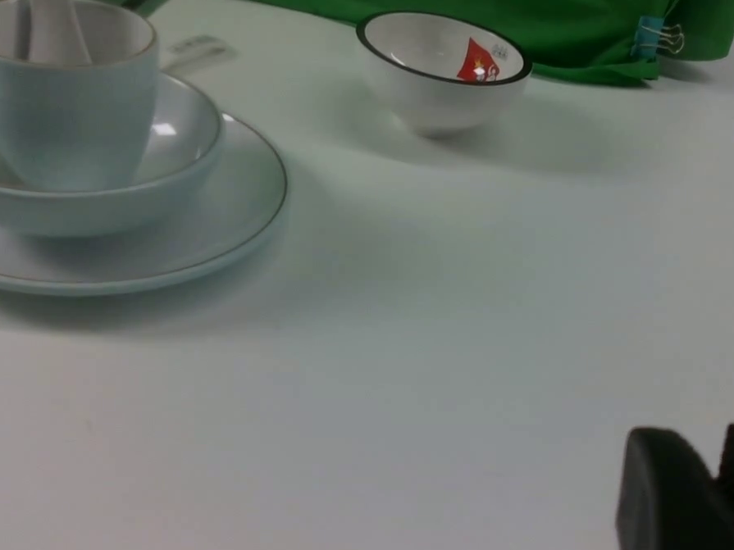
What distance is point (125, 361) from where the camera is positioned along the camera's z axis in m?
0.30

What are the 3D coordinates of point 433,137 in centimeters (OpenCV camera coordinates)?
(4.4, -9.1, 48.8)

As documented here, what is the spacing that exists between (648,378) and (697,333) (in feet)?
0.18

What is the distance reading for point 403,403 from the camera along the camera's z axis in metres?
0.30

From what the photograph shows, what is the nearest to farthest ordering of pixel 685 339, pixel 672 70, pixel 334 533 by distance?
pixel 334 533 < pixel 685 339 < pixel 672 70

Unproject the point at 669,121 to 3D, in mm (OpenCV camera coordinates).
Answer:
(241, -122, 578)

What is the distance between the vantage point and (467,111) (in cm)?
45.1

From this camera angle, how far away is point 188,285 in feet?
1.11

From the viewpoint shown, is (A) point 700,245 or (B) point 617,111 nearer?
(A) point 700,245

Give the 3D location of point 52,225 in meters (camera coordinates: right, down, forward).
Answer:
(-0.124, -0.019, 0.308)

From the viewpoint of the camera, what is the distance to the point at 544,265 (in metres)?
0.40

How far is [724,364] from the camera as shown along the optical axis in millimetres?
350

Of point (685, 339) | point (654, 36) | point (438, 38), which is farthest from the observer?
point (654, 36)

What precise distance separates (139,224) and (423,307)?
0.13m

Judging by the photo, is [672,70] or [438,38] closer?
[438,38]

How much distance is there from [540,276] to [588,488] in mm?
134

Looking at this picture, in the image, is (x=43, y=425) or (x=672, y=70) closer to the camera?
(x=43, y=425)

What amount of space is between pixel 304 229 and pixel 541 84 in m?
0.30

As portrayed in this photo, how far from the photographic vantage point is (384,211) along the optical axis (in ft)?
1.35

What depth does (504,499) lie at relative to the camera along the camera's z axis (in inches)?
10.62

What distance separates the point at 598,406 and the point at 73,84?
9.80 inches

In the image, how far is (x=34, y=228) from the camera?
12.19 inches

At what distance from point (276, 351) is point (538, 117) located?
320 mm
